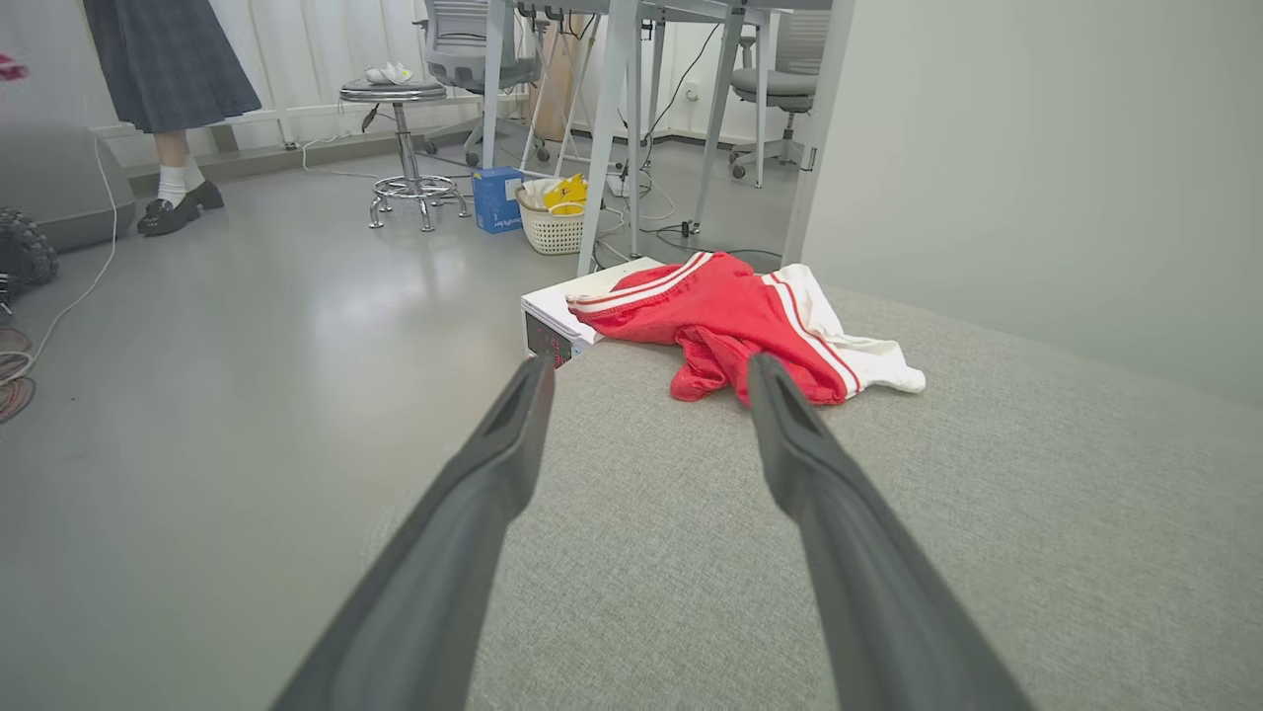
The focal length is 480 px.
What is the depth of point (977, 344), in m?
0.420
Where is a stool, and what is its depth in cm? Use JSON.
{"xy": [414, 186], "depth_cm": 173.3}
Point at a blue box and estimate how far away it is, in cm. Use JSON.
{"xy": [497, 181], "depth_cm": 159.6}
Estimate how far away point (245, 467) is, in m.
0.824
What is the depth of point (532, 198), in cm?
161.0
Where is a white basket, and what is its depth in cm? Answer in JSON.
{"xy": [555, 230], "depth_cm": 149.1}
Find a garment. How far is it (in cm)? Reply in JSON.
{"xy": [704, 304], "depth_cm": 37.8}
